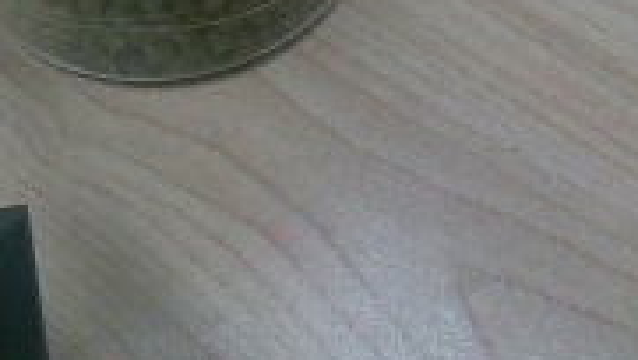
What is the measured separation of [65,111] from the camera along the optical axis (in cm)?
12.6

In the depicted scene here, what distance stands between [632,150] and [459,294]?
0.123ft

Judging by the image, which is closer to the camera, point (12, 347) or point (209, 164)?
point (12, 347)

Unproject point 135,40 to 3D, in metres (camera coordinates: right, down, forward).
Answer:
(-0.027, -0.021, 0.116)

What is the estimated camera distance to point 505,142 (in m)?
0.121

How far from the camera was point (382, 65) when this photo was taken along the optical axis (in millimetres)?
129

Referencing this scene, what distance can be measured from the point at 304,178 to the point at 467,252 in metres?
0.027

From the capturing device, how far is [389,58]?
5.10 inches

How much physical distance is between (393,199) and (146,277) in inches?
1.51

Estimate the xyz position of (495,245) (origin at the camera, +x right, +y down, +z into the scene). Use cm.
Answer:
(2.6, 1.0, 11.3)

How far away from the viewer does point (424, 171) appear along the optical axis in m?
0.119

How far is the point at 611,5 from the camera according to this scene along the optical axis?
0.437 feet

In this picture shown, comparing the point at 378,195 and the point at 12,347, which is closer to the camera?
the point at 12,347

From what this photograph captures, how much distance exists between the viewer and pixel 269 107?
12.6 cm

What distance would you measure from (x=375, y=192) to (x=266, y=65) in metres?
0.030

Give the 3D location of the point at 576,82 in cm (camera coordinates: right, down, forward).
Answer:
(4.3, -1.6, 12.6)

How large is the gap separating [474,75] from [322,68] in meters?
0.025

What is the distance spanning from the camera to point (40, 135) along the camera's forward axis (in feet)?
0.408

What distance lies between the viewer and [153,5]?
0.110 meters

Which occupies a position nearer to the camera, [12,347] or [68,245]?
[12,347]
